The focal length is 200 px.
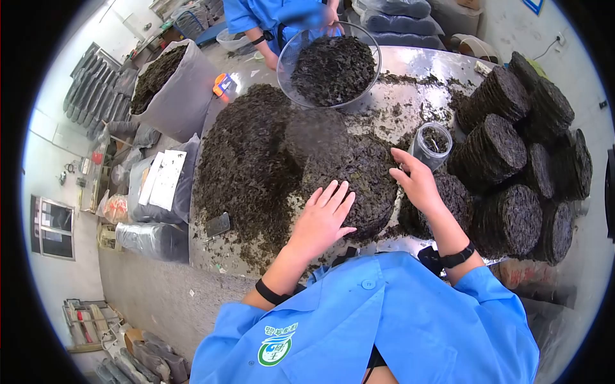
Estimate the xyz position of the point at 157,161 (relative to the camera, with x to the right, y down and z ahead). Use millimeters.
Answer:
(-901, -169, 799)

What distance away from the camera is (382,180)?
1.243ft

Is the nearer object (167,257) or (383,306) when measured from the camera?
(383,306)

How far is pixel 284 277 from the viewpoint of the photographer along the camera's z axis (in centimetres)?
32.2

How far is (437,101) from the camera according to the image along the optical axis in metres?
0.715

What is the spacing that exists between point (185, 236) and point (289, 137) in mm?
788

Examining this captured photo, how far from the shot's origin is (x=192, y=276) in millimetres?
1489

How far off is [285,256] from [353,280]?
0.434ft

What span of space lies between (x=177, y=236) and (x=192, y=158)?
0.424m

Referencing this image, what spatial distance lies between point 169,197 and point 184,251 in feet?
1.002

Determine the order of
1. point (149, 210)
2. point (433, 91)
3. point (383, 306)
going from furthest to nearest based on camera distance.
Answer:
point (149, 210) → point (433, 91) → point (383, 306)

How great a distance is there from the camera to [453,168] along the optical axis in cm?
59.2

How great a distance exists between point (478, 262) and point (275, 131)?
0.828 meters

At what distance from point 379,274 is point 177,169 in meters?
0.976

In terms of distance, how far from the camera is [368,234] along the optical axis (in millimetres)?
492

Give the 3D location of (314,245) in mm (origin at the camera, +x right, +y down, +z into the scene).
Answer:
(-12, 93, 338)

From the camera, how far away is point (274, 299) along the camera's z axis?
0.312 m

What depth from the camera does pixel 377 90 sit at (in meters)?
0.777

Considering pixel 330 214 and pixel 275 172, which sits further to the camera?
pixel 275 172

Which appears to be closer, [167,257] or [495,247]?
[495,247]

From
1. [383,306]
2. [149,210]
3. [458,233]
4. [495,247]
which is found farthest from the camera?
[149,210]

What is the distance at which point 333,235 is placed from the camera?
0.343 metres

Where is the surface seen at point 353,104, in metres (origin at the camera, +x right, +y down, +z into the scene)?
(0.140, -0.382, 0.786)
